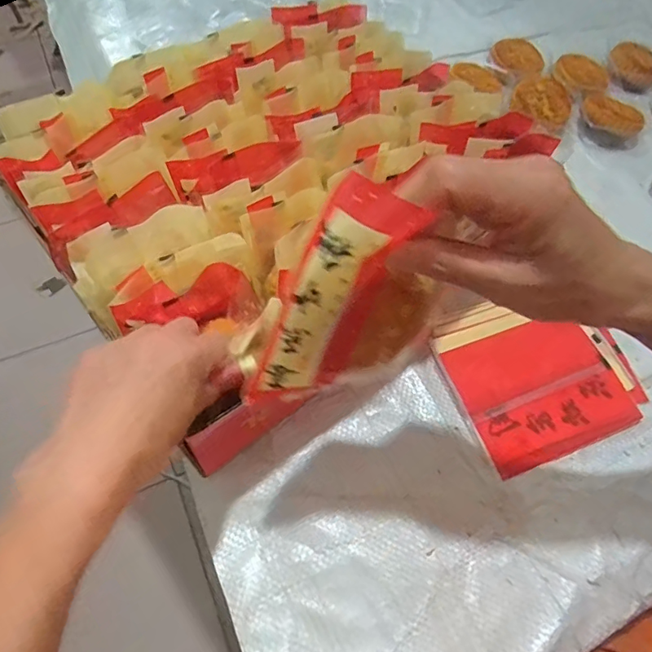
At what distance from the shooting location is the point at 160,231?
13.88 inches

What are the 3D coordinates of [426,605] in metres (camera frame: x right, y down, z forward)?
(0.072, 0.200, 0.357)

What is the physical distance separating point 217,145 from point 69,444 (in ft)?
0.914

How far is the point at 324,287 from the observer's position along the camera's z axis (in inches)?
8.88

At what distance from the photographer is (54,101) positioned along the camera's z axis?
407mm

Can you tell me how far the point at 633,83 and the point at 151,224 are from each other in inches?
27.42

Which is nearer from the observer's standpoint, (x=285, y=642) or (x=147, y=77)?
(x=285, y=642)

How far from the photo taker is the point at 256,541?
1.236ft

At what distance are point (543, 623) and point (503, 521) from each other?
69 millimetres

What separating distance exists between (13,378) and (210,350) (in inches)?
41.28

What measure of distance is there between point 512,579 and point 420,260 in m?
0.282

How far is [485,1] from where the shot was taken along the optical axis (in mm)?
780

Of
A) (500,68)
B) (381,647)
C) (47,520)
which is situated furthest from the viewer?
(500,68)

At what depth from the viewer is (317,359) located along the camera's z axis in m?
0.257

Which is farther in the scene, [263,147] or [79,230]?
[263,147]

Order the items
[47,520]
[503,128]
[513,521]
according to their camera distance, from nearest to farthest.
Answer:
[47,520] → [513,521] → [503,128]

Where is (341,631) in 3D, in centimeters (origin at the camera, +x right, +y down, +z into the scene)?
(1.1, 21.4, 35.1)

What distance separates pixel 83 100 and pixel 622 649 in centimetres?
62.6

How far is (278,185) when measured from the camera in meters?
0.386

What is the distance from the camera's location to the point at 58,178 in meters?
0.367

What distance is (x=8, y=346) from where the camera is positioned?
1.145 m

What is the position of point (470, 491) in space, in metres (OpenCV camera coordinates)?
(0.116, 0.132, 0.398)

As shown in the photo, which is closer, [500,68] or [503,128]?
[503,128]
